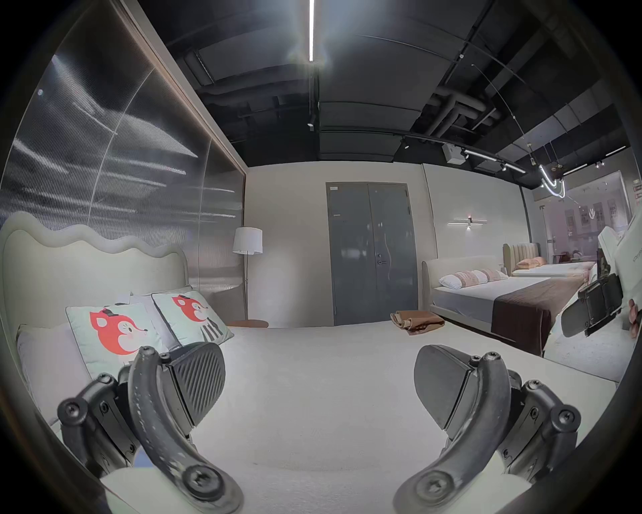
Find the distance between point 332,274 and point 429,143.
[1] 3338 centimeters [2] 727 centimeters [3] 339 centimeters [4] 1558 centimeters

[3]

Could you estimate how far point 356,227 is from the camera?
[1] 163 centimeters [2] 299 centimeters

[2]

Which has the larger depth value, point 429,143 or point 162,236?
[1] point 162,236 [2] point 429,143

[2]

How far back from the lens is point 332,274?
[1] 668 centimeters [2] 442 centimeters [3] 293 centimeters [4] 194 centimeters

[3]

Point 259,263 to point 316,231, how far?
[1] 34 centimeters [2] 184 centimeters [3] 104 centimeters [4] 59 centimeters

[3]

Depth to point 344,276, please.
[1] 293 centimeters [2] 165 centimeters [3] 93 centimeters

[1]

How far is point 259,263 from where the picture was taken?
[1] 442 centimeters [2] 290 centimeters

[2]

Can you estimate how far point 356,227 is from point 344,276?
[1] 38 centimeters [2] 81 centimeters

[2]

